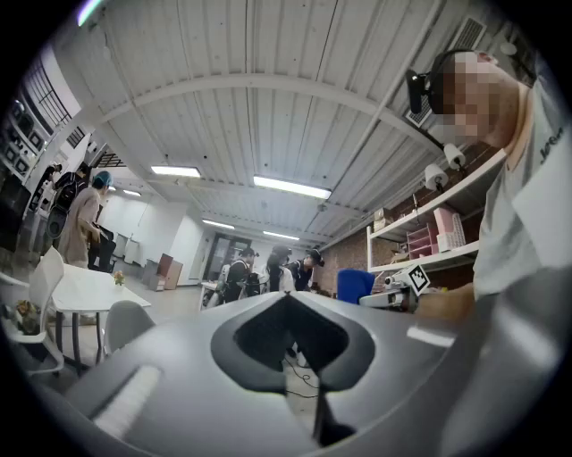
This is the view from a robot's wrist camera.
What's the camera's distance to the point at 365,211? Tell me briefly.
Somewhere near 2.93 m.
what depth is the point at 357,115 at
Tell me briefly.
Close to 1.16 m.
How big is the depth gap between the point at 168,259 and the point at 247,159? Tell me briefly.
The point at 168,259 sits 0.99 m further back.
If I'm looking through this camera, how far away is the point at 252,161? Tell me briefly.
About 2.13 m from the camera.
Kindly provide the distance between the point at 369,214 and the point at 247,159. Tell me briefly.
Straight line: 2.59 m.
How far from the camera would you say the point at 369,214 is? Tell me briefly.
I'd say 2.55 m.
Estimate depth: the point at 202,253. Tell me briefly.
It's 4.80 m away.
